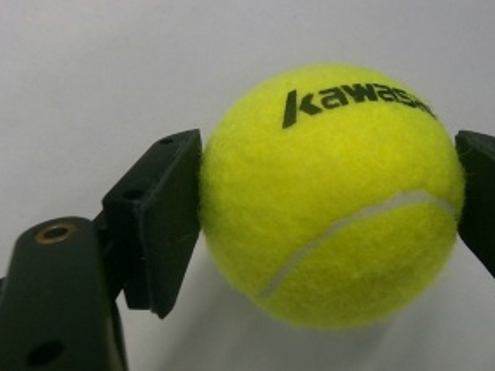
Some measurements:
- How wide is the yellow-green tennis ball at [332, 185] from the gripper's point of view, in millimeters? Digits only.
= 56
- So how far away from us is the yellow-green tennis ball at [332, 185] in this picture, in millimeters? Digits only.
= 64
